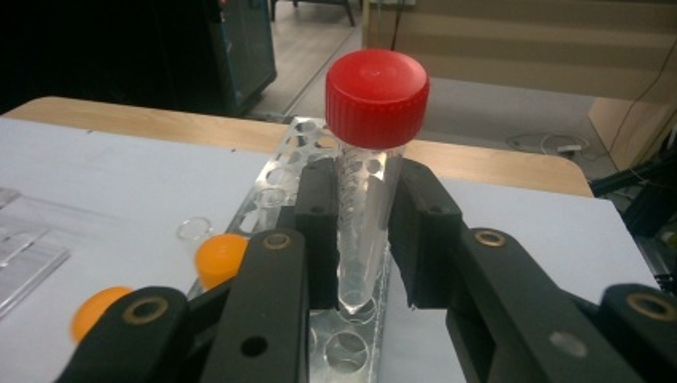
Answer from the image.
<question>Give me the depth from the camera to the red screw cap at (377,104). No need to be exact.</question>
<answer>about 6 cm</answer>
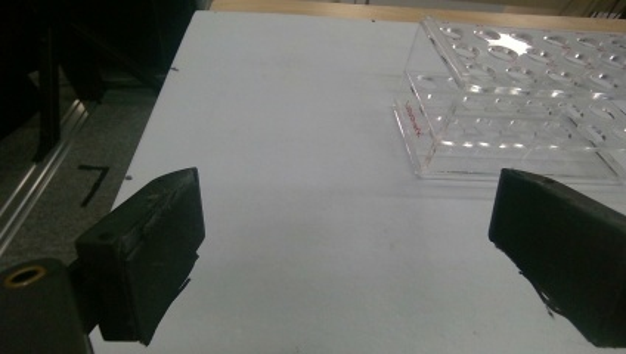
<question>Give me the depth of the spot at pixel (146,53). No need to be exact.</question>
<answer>about 123 cm</answer>
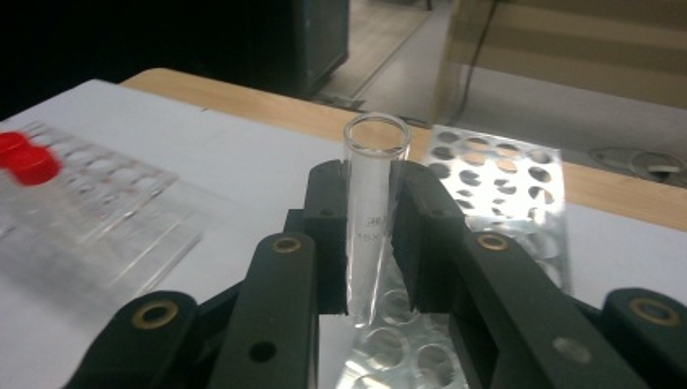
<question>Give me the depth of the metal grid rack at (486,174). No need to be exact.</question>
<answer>about 26 cm</answer>
